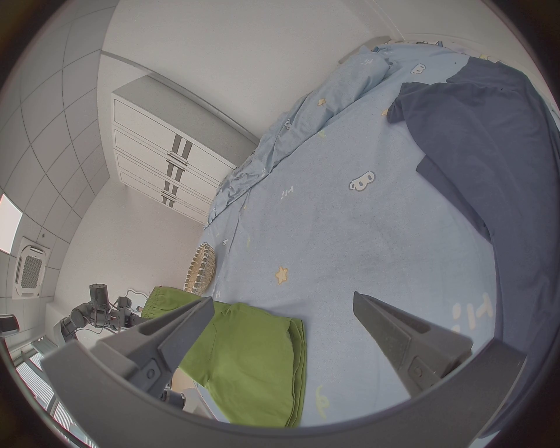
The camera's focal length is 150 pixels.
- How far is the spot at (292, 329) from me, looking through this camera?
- Approx. 20.6 cm.
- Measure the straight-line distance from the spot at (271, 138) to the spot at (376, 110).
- Approx. 50.5 cm.
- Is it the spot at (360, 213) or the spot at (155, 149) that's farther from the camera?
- The spot at (155, 149).
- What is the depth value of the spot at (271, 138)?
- Approx. 67.8 cm.
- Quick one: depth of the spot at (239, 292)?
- Approx. 39.4 cm.
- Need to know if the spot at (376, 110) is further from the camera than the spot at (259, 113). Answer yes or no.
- No.
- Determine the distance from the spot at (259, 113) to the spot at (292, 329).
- Approx. 173.0 cm.
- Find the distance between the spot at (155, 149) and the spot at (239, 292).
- Approx. 172.9 cm.
